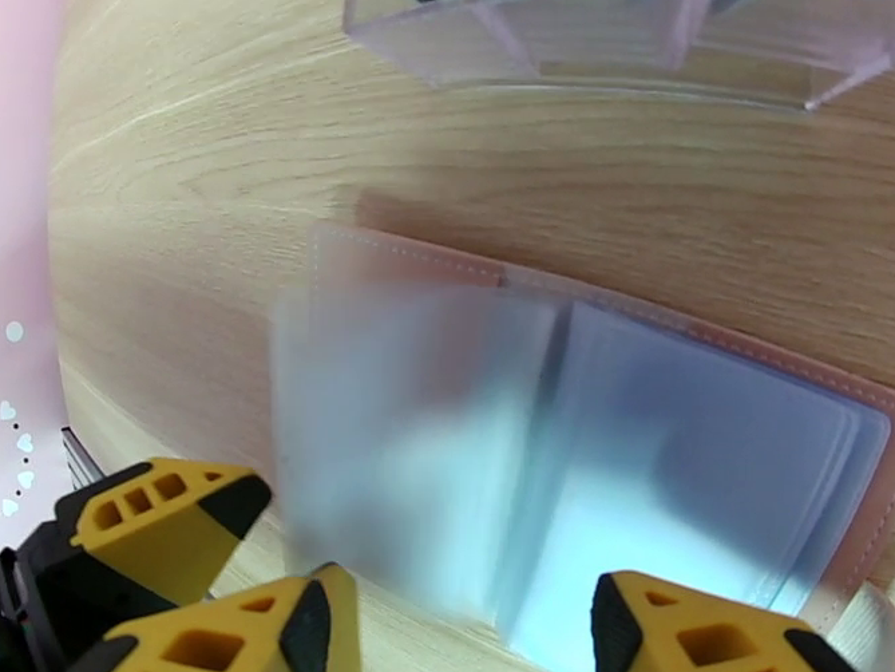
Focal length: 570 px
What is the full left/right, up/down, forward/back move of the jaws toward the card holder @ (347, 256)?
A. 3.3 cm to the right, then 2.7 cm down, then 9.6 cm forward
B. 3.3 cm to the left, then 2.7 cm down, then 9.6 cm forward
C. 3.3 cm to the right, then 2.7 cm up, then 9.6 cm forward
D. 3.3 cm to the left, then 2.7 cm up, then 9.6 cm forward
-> D. 3.3 cm to the left, then 2.7 cm up, then 9.6 cm forward
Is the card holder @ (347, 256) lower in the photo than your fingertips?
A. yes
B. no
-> B. no
